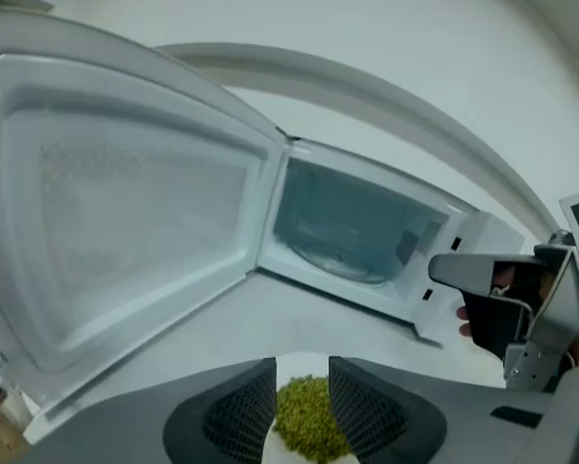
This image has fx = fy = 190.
Work out whether the spot at pixel (450, 120) or the spot at pixel (201, 228) is the more distant one.
=> the spot at pixel (450, 120)
What's the straight distance from the spot at pixel (201, 228) over to the spot at pixel (338, 213)? Give it in cm.
=> 42.7 cm
Which is closest to the camera between the spot at pixel (449, 368) and the spot at pixel (310, 424)?
=> the spot at pixel (310, 424)
